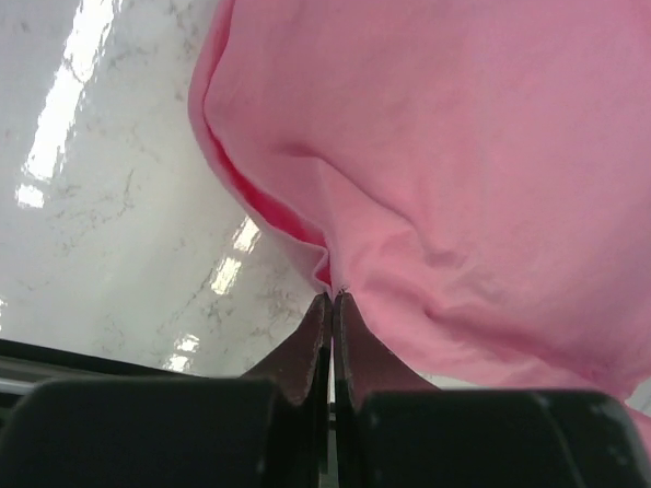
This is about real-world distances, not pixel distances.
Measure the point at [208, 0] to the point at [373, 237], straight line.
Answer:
16.2 centimetres
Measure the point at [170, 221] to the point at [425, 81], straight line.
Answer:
17.1 centimetres
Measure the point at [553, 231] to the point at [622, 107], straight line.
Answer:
10.5 centimetres
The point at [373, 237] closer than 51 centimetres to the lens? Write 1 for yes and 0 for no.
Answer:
1
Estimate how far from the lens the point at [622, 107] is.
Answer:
31.2 centimetres
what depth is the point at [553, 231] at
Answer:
35.3 centimetres
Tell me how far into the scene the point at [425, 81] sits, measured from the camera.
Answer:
25.4 centimetres
